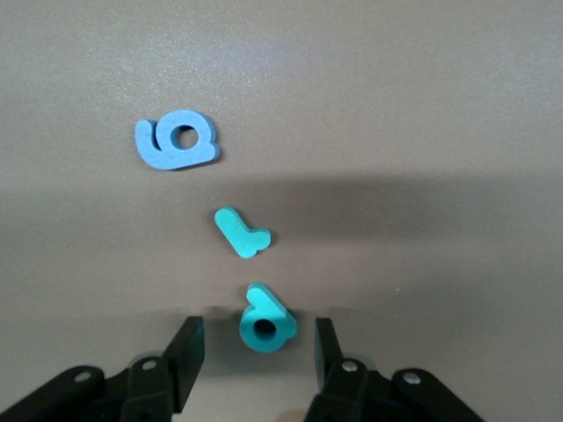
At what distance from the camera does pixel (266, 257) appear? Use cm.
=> 16.3 cm.
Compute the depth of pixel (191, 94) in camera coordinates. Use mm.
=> 148 mm.
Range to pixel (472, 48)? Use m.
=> 0.145 m.
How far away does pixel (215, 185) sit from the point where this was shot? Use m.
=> 0.156 m.
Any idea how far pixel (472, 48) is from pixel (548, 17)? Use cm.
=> 3.2 cm.
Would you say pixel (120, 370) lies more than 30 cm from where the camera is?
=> No.
